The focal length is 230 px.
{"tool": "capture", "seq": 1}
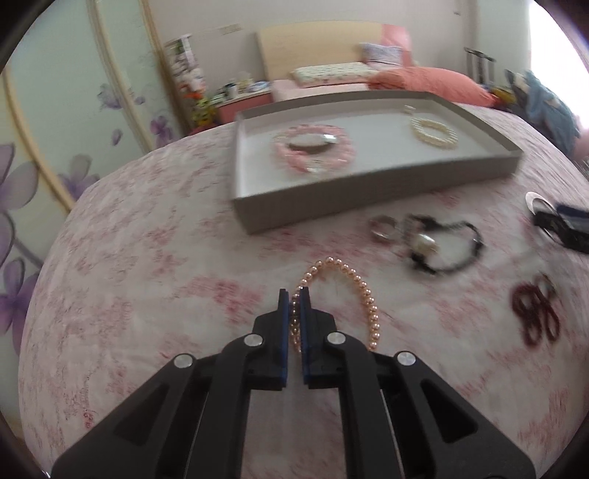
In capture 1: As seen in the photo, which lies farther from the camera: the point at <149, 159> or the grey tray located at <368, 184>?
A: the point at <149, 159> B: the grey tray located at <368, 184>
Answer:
A
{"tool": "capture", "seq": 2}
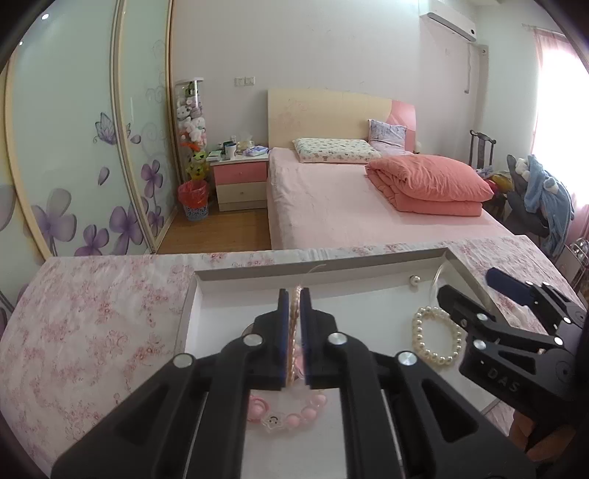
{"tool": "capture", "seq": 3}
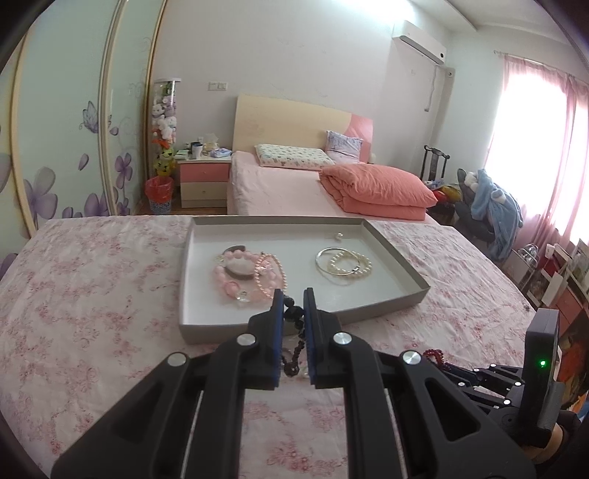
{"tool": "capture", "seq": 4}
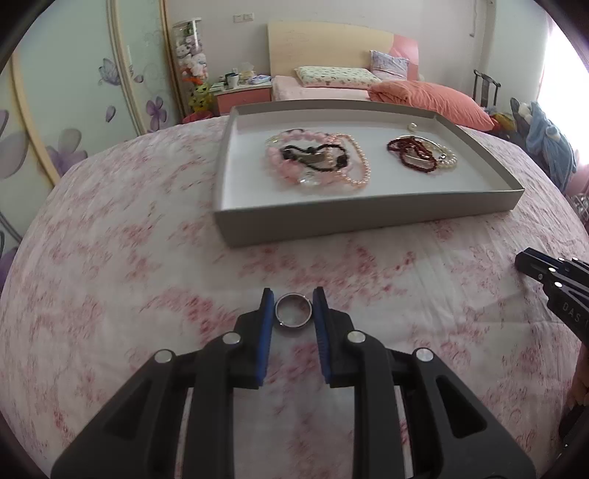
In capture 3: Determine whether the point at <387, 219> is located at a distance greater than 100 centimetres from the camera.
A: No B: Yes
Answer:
B
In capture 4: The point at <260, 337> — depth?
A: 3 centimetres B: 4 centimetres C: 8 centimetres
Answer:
C
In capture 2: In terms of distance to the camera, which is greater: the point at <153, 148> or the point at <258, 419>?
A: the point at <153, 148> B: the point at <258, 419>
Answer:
A
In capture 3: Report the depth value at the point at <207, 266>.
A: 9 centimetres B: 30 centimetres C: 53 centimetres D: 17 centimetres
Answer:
B
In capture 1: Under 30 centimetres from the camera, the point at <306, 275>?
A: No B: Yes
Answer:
B
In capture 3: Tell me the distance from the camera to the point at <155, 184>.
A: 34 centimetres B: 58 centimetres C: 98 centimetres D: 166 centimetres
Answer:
D
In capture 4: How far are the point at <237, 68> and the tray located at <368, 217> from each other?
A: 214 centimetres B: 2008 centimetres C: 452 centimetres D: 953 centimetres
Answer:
A
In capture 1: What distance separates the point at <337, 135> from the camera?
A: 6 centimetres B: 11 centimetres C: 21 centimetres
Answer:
C
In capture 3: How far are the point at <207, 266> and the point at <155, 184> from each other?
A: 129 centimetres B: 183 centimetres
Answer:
B
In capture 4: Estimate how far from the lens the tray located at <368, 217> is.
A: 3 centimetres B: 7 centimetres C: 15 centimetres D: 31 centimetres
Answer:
C
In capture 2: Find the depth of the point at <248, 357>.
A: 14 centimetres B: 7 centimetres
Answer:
B
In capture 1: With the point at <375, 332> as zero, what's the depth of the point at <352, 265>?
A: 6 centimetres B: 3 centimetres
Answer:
B
